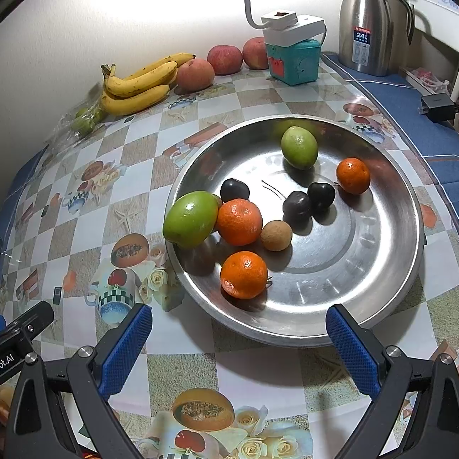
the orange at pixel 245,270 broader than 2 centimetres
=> Yes.
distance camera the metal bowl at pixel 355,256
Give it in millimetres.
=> 176 millimetres.
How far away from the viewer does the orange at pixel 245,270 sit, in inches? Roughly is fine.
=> 6 inches.
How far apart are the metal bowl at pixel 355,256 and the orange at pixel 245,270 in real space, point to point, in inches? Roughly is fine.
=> 4 inches.
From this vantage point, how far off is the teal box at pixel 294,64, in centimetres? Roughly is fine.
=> 26 centimetres.
